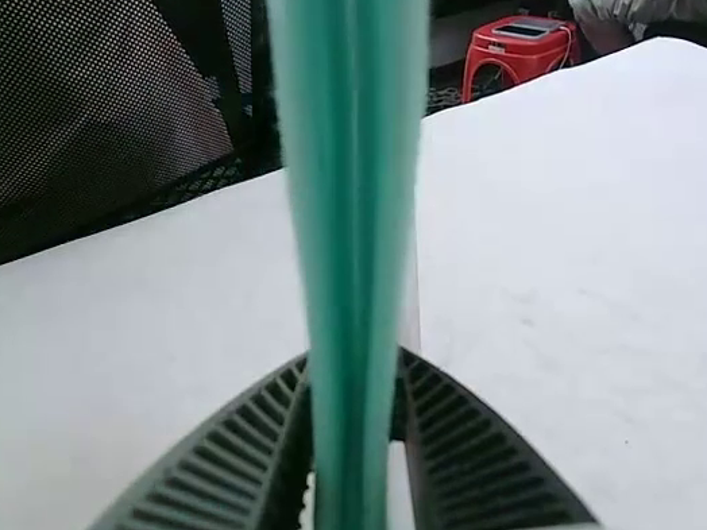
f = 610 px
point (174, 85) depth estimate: 23.6 in
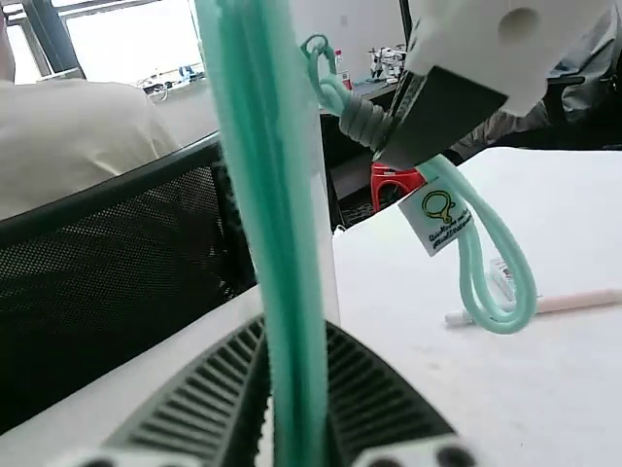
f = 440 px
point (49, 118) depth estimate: 20.7 in
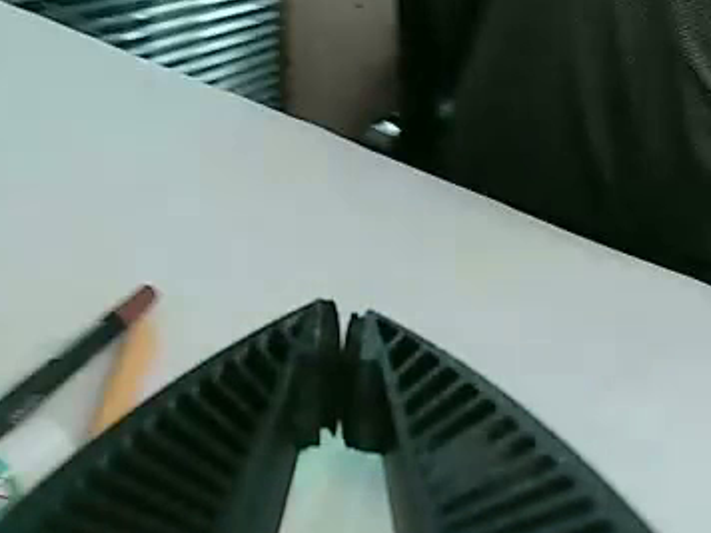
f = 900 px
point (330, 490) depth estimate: 12.3 in
